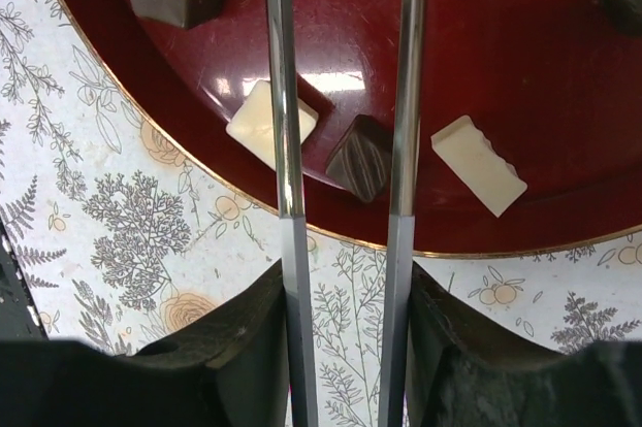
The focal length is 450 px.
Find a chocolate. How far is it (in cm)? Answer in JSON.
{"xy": [359, 161], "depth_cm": 17.1}
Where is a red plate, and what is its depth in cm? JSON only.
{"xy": [620, 125], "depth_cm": 15.9}
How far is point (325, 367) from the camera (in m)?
0.241
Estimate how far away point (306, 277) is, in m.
0.114
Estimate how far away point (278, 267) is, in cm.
12.9
